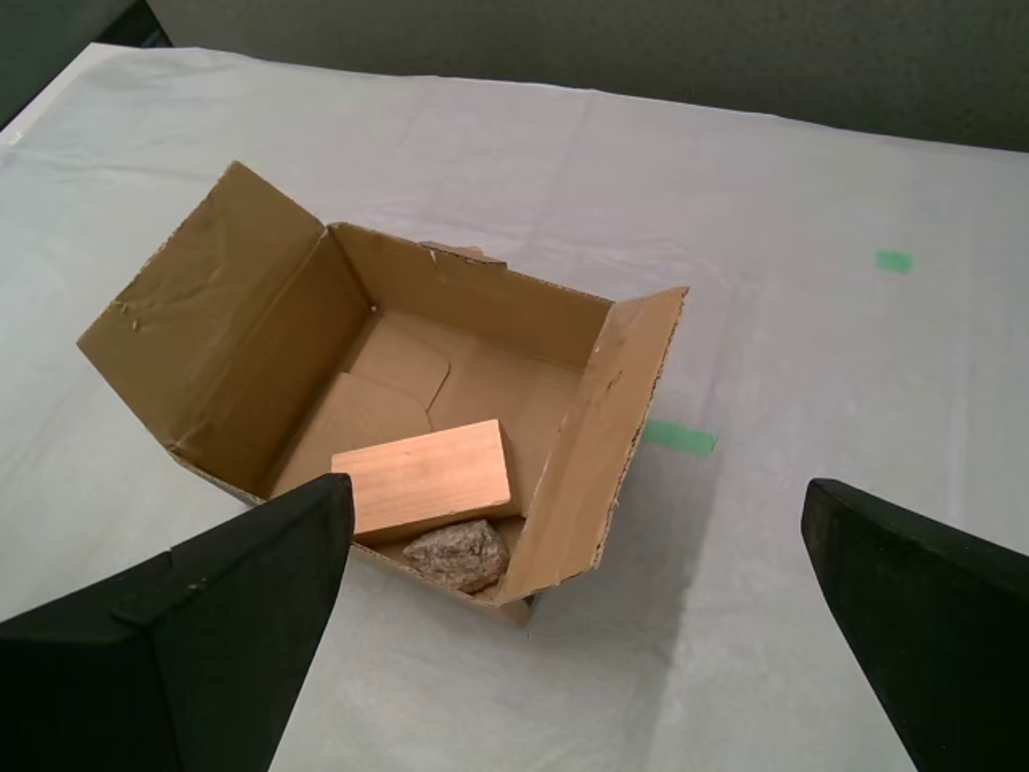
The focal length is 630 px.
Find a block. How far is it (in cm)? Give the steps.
Location: (423, 483)
Edges: (414, 438), (434, 528)
Size in the image = sqrt((434 - 414)^2 + (528 - 438)^2) = 92 px
Real size: about 6.3 cm
Distance = focal length * real size / size in the image = 630 * 6.3 / 92 = 43.1 cm
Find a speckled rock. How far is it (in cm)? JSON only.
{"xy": [462, 555], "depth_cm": 40.8}
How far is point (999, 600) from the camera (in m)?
0.07
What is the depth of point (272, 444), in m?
0.47
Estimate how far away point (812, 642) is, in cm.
38.9
